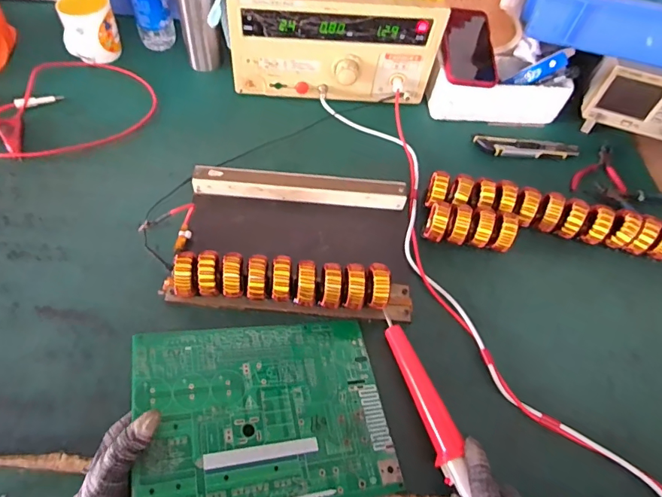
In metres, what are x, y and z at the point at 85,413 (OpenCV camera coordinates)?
(-0.257, 0.172, 0.430)

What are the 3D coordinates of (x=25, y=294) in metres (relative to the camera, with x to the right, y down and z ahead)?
(-0.371, 0.055, 0.494)

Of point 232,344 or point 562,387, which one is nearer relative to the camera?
point 232,344

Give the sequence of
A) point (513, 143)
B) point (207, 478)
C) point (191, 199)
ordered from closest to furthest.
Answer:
point (207, 478)
point (191, 199)
point (513, 143)

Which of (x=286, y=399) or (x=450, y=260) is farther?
(x=450, y=260)

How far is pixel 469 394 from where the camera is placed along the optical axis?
0.525m

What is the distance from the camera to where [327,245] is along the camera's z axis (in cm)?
57.4

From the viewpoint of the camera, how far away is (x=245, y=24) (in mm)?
621

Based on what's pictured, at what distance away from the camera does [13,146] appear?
0.596m

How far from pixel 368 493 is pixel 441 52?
2.046ft

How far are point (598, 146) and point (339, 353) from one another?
568 millimetres

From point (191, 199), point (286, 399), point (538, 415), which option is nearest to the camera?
point (286, 399)

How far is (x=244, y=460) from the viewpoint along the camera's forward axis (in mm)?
394

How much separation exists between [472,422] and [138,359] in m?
0.383

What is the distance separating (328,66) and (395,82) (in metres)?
0.113

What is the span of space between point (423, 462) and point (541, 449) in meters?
0.143

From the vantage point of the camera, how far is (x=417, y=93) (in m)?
0.730

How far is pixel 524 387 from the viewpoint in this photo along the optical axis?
20.66 inches

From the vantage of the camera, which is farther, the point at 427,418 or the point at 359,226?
the point at 359,226

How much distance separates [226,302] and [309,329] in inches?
4.16

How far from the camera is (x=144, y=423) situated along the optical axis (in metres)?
0.352

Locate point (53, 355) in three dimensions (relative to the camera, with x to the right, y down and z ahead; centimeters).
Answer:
(-31.1, 11.9, 45.7)

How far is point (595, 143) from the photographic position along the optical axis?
744 mm
